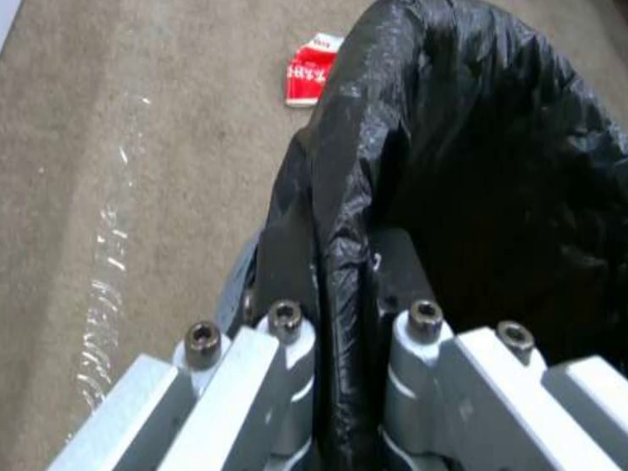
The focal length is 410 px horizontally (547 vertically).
Point 270,81 is less than 200 cm from camera, true?
Yes.
Looking at this photo, would you say point 617,6 is nearer to the camera than point 136,206?
No.
How far into the scene is point 170,141, counting from the camera?
62.1 cm.
Distance from point 617,6 to point 136,206?
164.0 cm.
Tell me the distance from the viewpoint to point 47,68.
59.5 cm.
Let me know whether point 53,117 is farther from the camera than 20 cm.
Yes.
